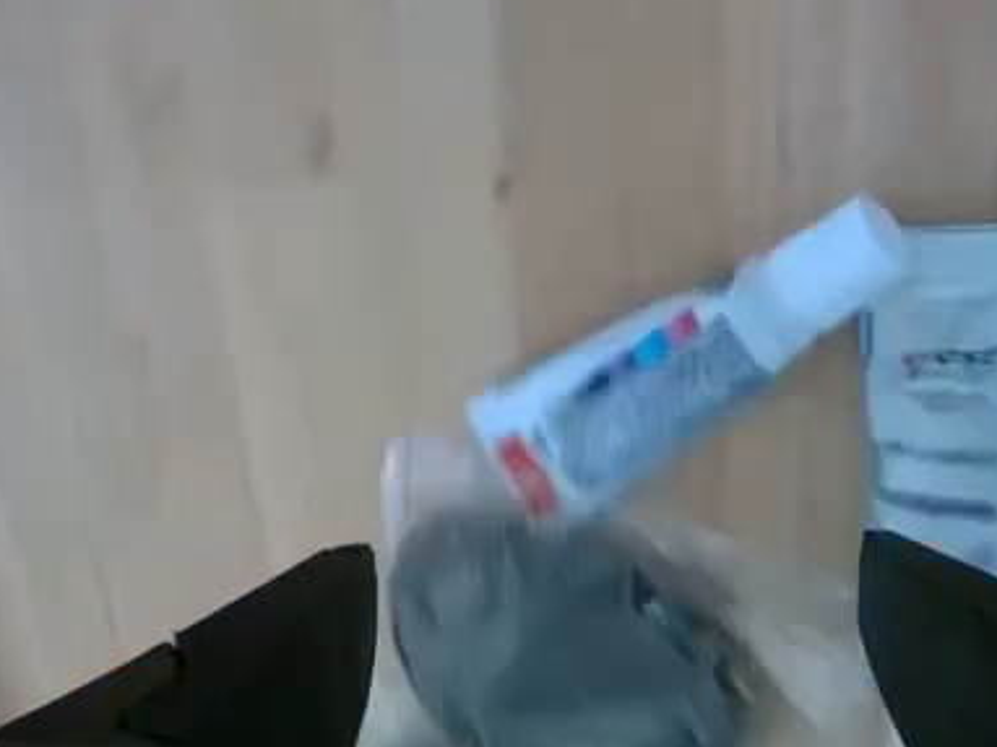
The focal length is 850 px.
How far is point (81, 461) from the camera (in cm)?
29.0
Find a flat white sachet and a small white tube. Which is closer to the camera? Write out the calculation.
Flat white sachet: at (972, 407), depth ≈ 13.3 cm
Small white tube: at (696, 365), depth ≈ 15.4 cm
Comparison: 13.3 < 15.4
Closer to the camera: flat white sachet
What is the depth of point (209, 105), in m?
0.212
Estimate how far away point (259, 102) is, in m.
0.204
